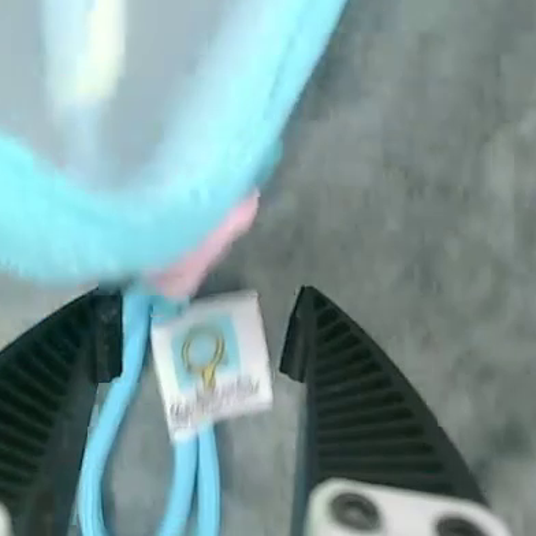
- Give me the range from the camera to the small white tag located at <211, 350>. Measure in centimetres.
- Approx. 15.7 cm.
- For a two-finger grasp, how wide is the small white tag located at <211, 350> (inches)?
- Approx. 1.1 in.
